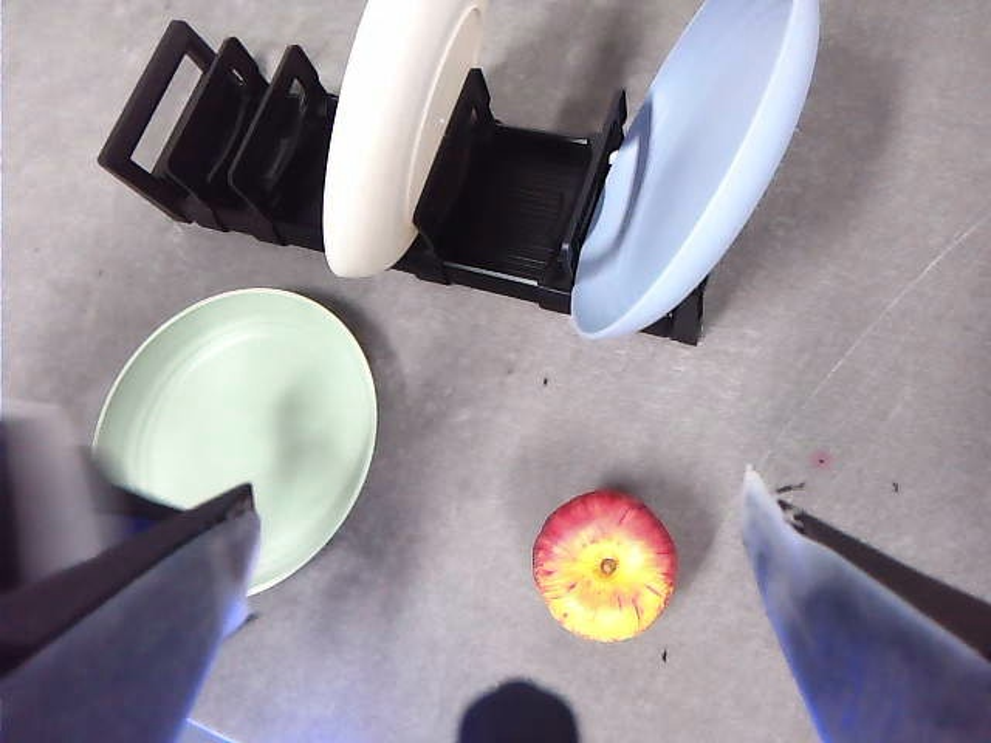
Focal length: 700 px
Tell me the sideways distance I'd have to cover to line up with the apple at pixel [604, 567]. [millimeters] Number only. Use signs: + is right.
46
Tell me the sideways distance I'd have to cover to line up with the cream-white plate at pixel [395, 132]. [millimeters] Number only. Positive means right.
-48
Tell me the sideways distance I'd have to cover to line up with the green plate at pixel [239, 426]. [millimeters] Number only. Count right as positive.
-177
Tell me the sideways distance I'd have to cover to line up with the rack at pixel [186, 126]. [millimeters] Number only. Positive means right.
-212
I'd like to know the vertical offset, gripper frame, from my fingers' line to the rack at pixel [186, 126]. [millimeters] Number only. Count down as positive.
-55
In its own camera frame, must the tool tip rise or drop to point straight at the apple at pixel [604, 567]?
down
The cream-white plate at pixel [395, 132] — how far ahead of the fingertips along the approach axis? [millimeters] Number only.
206
Looking at the wrist camera feed, what's the up/down separation between the cream-white plate at pixel [395, 132] and the gripper's pointing line? [millimeters] Number only. Use signs: + is down.
-59
